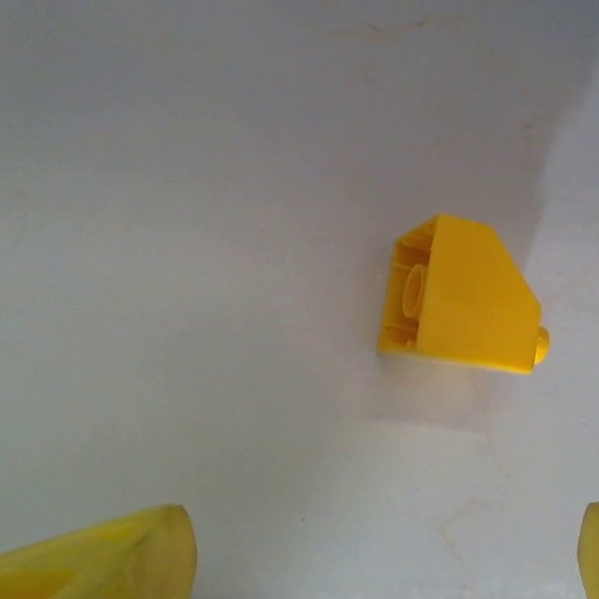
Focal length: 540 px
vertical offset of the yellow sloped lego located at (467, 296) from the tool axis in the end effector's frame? 27 millimeters up.
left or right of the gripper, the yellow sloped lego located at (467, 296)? Right.
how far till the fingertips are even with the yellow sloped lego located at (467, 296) 42 millimeters.
